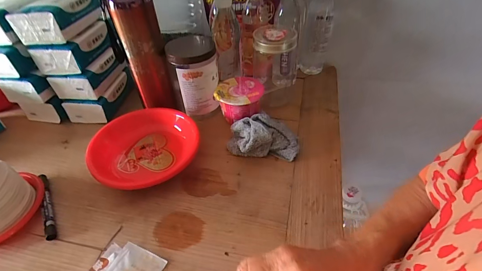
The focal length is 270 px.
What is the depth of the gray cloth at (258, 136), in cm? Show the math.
Opposite edges: (226, 143), (299, 151)
Real span across the line of sight ≈ 13.7 cm
Span in the image = √((299 − 226)² + (151 − 143)²) = 73 px
Depth = focal length × real span ÷ span in the image = 270 × 13.7 ÷ 73 = 50.7 cm
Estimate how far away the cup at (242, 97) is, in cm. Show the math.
Opposite edges: (219, 105), (264, 87)
Real span across the line of sight ≈ 10.1 cm
Span in the image = √((264 − 219)² + (105 − 87)²) = 48 px
Depth = focal length × real span ÷ span in the image = 270 × 10.1 ÷ 48 = 56.8 cm
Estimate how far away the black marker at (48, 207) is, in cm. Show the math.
Opposite edges: (41, 174), (52, 240)
Real span across the line of sight ≈ 10.9 cm
Span in the image = √((52 − 41)² + (240 − 174)²) = 67 px
Depth = focal length × real span ÷ span in the image = 270 × 10.9 ÷ 67 = 43.9 cm
